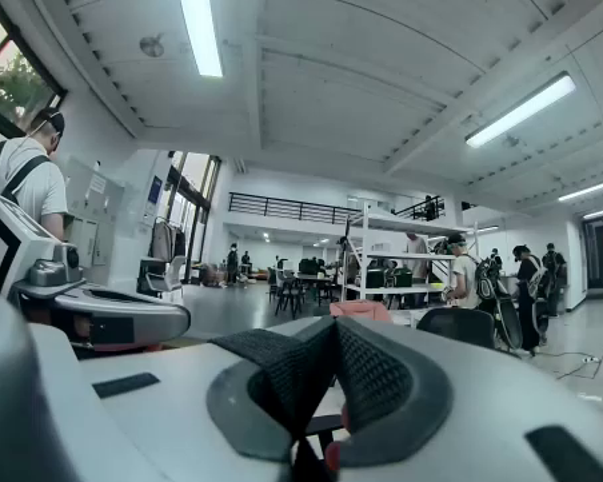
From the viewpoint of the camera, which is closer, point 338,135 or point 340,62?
point 340,62

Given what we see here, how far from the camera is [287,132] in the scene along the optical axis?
2.454 m

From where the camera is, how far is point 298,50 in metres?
1.231

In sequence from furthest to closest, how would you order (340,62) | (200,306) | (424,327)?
(200,306) → (340,62) → (424,327)

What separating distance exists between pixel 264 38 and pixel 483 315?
7.104 ft

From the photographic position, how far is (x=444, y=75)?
3.657 feet

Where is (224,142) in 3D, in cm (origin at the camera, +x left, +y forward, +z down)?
(113.2, 263.8, -137.6)

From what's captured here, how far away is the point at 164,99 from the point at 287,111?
61.22 inches

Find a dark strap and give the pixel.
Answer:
(304, 423)

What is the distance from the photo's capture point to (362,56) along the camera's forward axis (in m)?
1.187

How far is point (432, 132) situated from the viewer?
170.7 centimetres

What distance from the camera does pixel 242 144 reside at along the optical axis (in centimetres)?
265.4

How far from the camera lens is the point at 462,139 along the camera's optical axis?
1852 millimetres

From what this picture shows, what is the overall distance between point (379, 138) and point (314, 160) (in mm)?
969

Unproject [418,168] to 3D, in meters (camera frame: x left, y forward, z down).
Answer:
(-1.899, 2.810, -1.170)

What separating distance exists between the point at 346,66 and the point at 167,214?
492.9cm

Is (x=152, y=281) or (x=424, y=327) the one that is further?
(x=152, y=281)

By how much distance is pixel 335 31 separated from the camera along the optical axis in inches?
39.92
